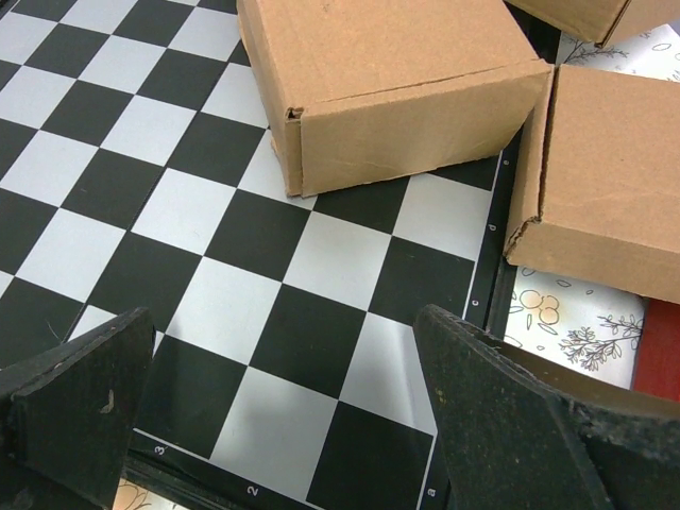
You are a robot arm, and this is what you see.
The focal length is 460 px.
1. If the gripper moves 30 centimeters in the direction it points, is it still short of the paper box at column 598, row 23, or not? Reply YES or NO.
NO
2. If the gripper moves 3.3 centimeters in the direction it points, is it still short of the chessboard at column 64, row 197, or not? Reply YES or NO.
YES
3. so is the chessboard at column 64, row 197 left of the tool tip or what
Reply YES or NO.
YES
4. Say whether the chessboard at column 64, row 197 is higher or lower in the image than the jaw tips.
higher
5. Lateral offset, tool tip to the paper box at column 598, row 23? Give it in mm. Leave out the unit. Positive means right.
142
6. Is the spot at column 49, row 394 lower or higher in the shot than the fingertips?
lower
